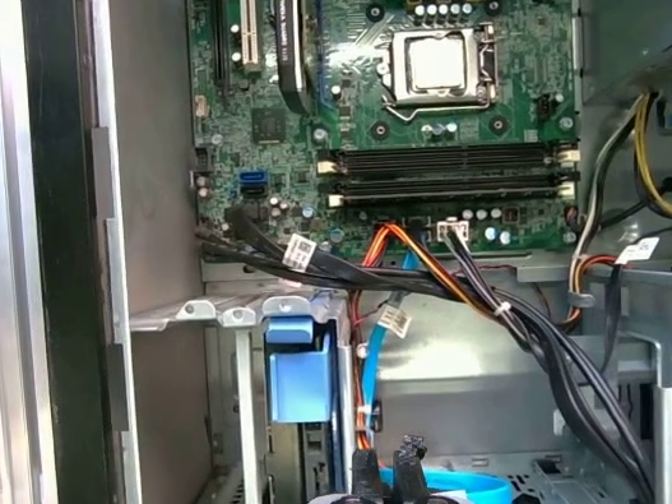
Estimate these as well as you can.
The depth of the surface at <265, 51> is 329 millimeters.
The segment joining the motherboard at <432, 115> and the surface at <103, 309> has a length of 232 millimeters.
As the crow flies, the surface at <181, 75> to the surface at <304, 466> is 247 millimeters.
The camera is separated from the surface at <103, 309> by 178 millimeters.
Out of the surface at <64, 107> and the motherboard at <432, 115>, closest to the camera is the surface at <64, 107>.
Between the surface at <156, 328> and the surface at <181, 75>, the one that lies farther from the camera is the surface at <181, 75>.
